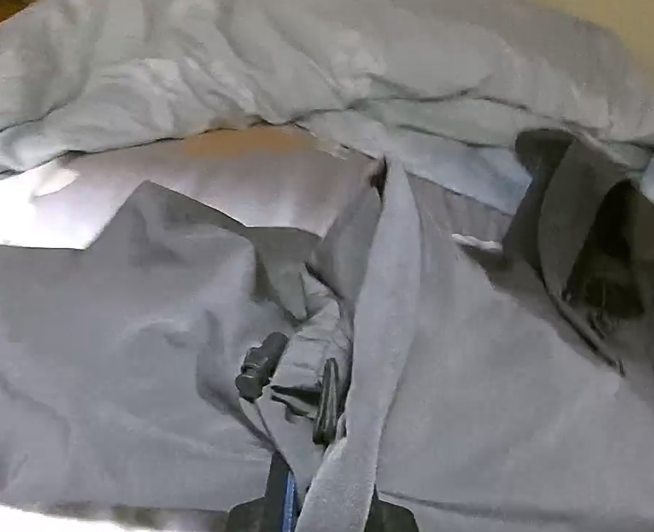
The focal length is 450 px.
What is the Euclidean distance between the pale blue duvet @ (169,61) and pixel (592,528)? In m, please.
around 0.562 m
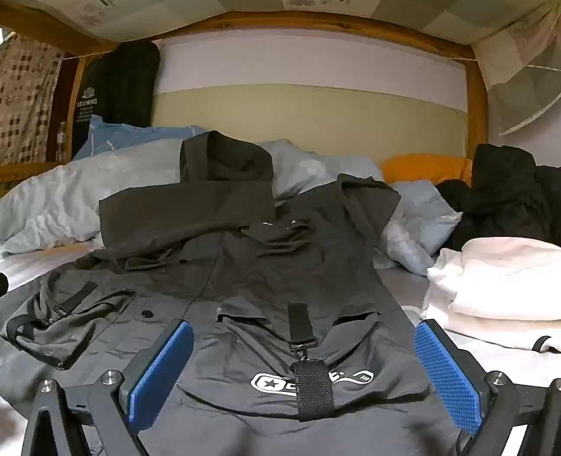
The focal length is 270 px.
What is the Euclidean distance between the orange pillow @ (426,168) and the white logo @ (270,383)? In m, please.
around 0.897 m
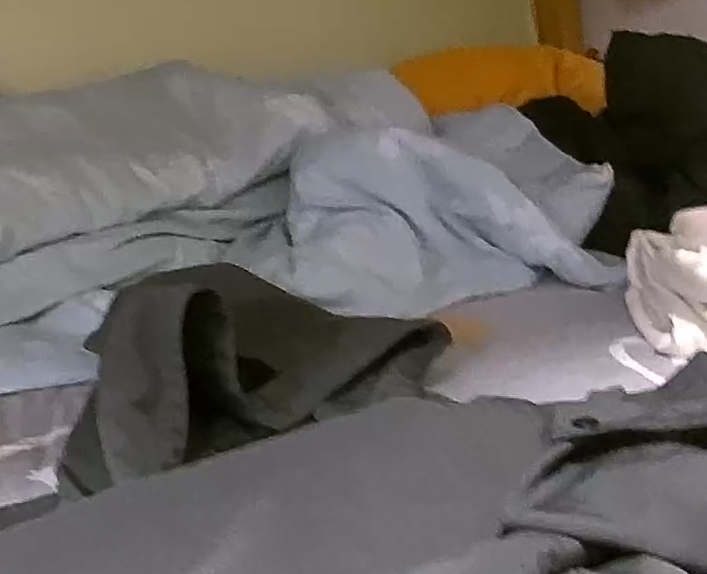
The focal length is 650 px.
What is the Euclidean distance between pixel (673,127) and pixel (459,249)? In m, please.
around 0.344 m
